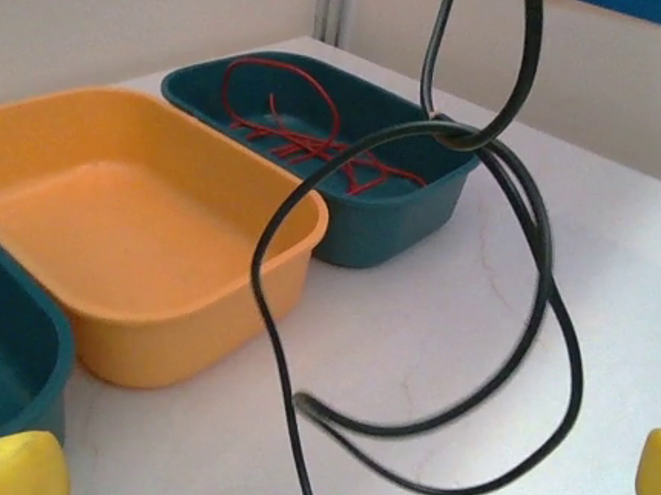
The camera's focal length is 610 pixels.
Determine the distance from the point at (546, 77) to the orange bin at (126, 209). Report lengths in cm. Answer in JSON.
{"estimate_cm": 50.3}
